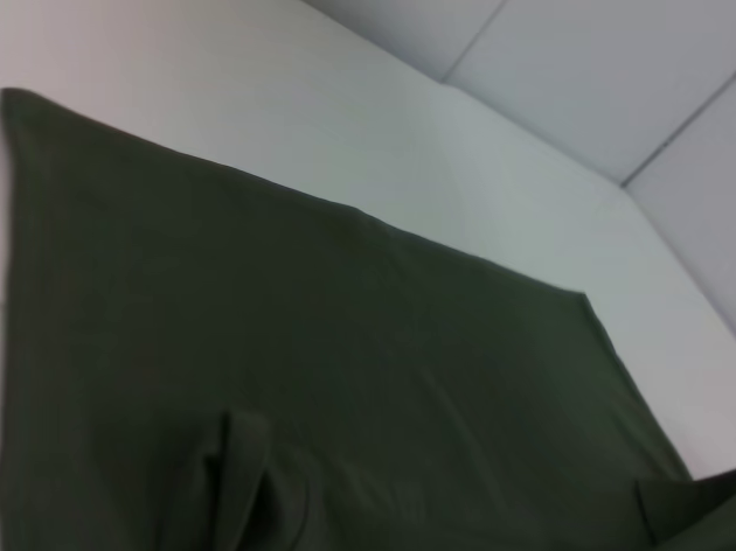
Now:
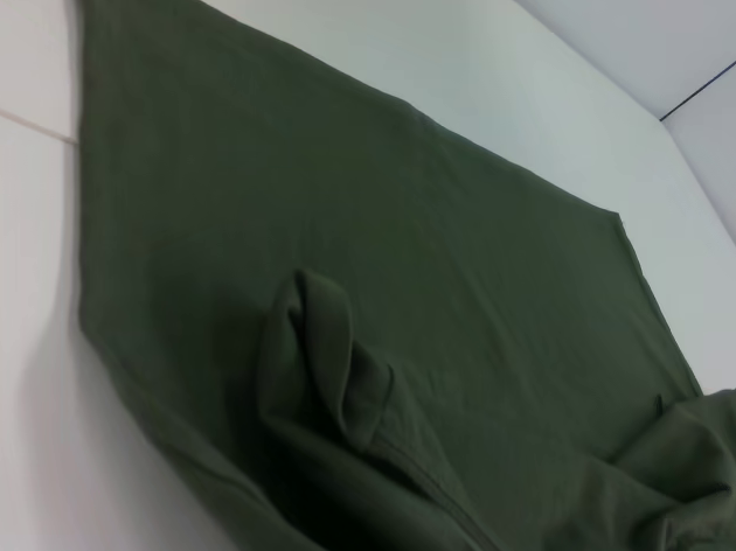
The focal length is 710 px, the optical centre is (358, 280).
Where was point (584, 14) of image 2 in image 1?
[533, 98]
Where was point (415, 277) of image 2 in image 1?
[370, 389]
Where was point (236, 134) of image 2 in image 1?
[175, 267]
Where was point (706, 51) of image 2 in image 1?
[657, 121]
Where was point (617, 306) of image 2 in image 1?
[589, 389]
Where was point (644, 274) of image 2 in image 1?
[616, 353]
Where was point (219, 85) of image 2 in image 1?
[157, 220]
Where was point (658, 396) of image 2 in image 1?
[635, 481]
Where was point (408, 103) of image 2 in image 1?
[357, 209]
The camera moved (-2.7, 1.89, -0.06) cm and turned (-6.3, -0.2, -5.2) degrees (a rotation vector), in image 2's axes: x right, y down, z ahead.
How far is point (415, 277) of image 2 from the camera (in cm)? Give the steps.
In image 1: (370, 389)
Lens distortion: small
Without the rotation = (370, 389) rotated by (6.3, 0.2, 5.2) degrees = (366, 311)
Disparity in x = 366 - 415 = -49 px
Pixels from centre = 366 - 358 = 8 px
Depth = (focal length * move right - pixels from centre * move ahead) / disparity = (710 * (-2.7) - 8 * (-0.06)) / (-49) = (-1917 - (-0.48)) / (-49) = -1916.52 / (-49) = 39.1 cm
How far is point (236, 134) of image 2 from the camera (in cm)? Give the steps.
In image 1: (175, 267)
Lens distortion: small
Without the rotation = (175, 267) rotated by (6.3, 0.2, 5.2) degrees = (181, 172)
Disparity in x = 181 - 236 = -55 px
Pixels from centre = 181 - 358 = -177 px
Depth = (focal length * move right - pixels from centre * move ahead) / disparity = (710 * (-2.7) - (-177) * (-0.06)) / (-55) = (-1917 - 10.62) / (-55) = -1927.62 / (-55) = 35.0 cm
